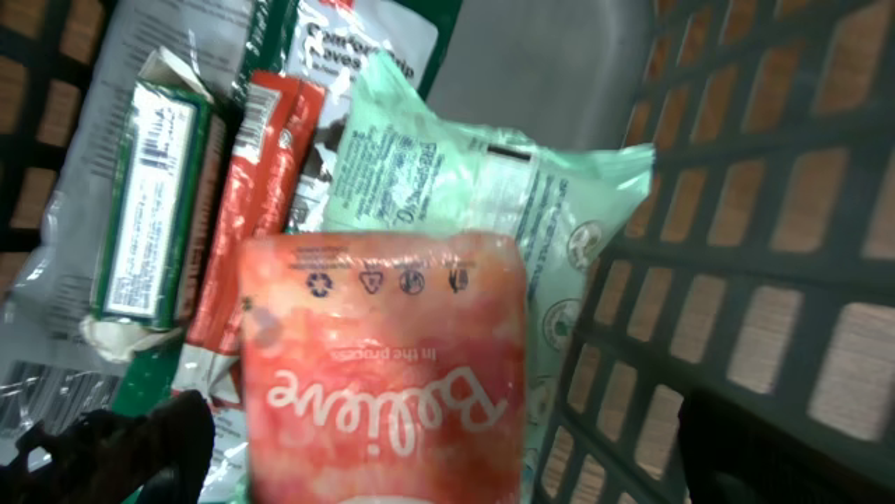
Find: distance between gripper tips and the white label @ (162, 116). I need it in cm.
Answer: 15.6cm.
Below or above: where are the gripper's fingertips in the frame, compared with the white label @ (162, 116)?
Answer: Below.
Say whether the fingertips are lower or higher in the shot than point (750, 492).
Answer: Higher.
